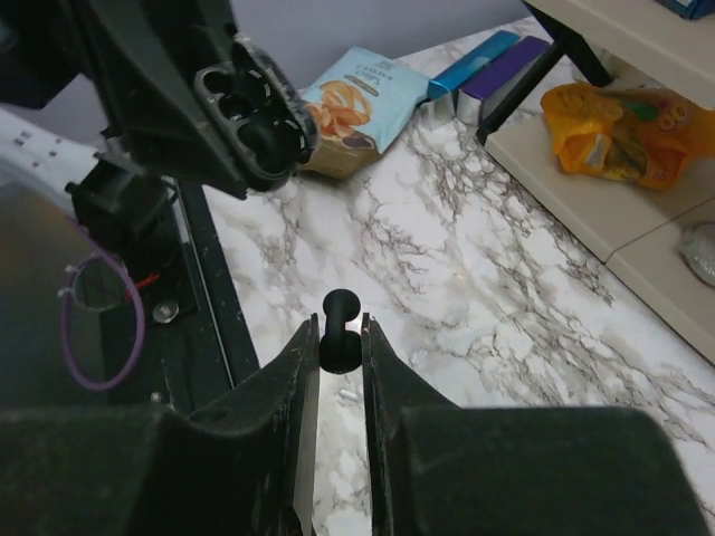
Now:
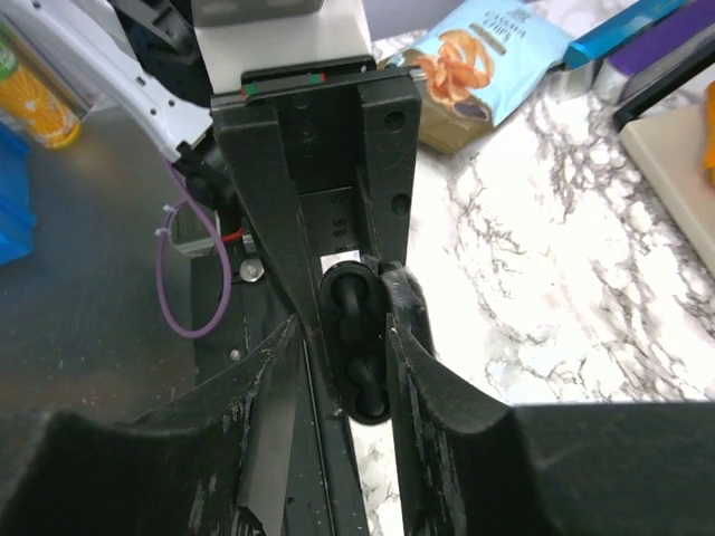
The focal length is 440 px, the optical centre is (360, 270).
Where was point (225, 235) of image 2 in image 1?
[136, 282]
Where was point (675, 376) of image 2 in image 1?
[574, 331]
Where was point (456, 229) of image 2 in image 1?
[361, 243]
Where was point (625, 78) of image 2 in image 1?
[478, 102]
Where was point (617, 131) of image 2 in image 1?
[482, 144]
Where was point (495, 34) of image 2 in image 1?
[367, 80]
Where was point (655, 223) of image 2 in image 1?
[529, 211]
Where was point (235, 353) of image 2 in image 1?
[155, 396]
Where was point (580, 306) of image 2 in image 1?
[482, 288]
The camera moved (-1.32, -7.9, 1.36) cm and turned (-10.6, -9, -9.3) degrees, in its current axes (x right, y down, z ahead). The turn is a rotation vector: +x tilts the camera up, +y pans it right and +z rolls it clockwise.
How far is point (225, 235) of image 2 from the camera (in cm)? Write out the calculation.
In image 1: (136, 282)
Lens distortion: small
Corrected for the turn = (136, 282) rotated by (10.6, 9, 9.3) degrees = (221, 172)
Disparity in y = 172 - 235 = -63 px
Pixels from centre = 172 - 270 = -98 px
Depth = (focal length * move down - pixels from centre * move ahead) / disparity = (440 * (-7.9) - (-98) * 1.36) / (-63) = (-3476 - (-133.28)) / (-63) = -3342.72 / (-63) = 53.1 cm
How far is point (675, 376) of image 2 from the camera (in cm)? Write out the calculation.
In image 1: (574, 331)
Lens distortion: small
Corrected for the turn = (574, 331) rotated by (10.6, 9, 9.3) degrees = (655, 293)
Disparity in y = 293 - 376 = -83 px
Pixels from centre = 293 - 270 = 23 px
Depth = (focal length * move down - pixels from centre * move ahead) / disparity = (440 * (-7.9) - 23 * 1.36) / (-83) = (-3476 - 31.28) / (-83) = -3507.28 / (-83) = 42.3 cm
